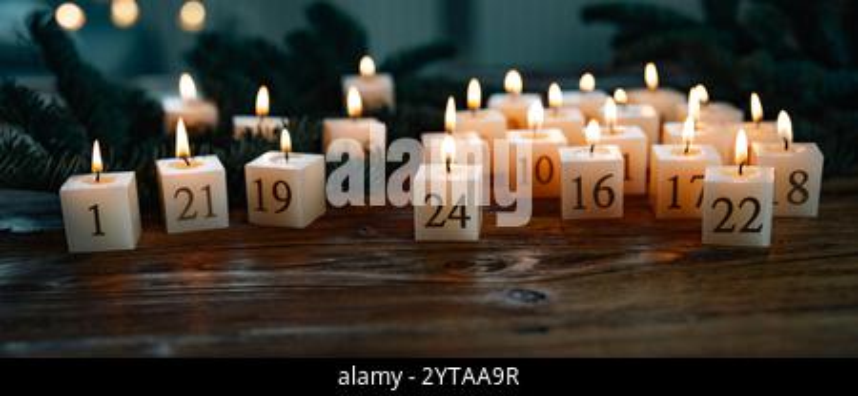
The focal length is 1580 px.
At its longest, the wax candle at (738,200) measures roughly 6.3 centimeters.
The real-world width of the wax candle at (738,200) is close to 3.6 centimeters.
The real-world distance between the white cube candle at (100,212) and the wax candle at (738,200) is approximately 35.1 centimeters.
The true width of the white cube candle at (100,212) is 4.3 centimeters.
